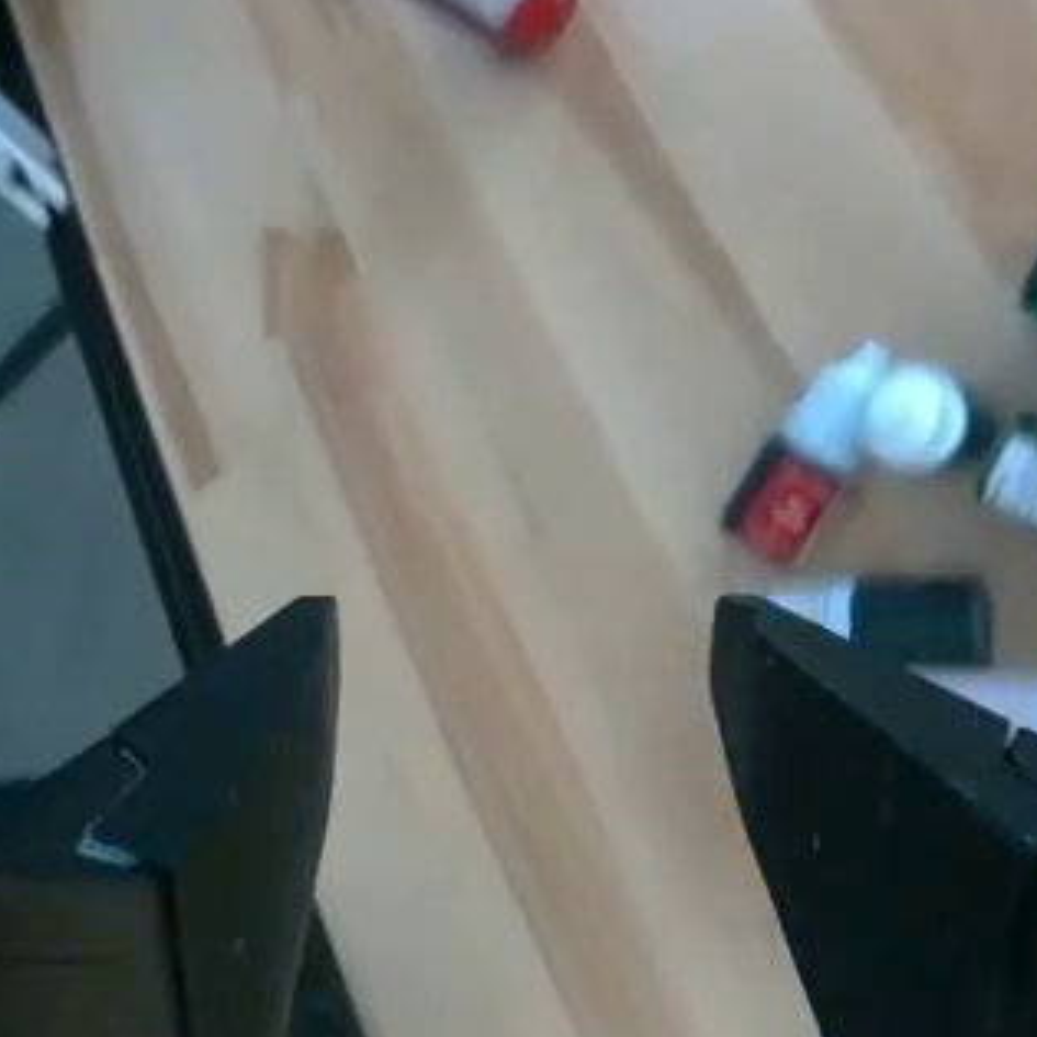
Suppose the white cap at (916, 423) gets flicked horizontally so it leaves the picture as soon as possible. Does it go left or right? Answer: right
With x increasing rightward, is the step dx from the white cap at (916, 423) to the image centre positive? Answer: no
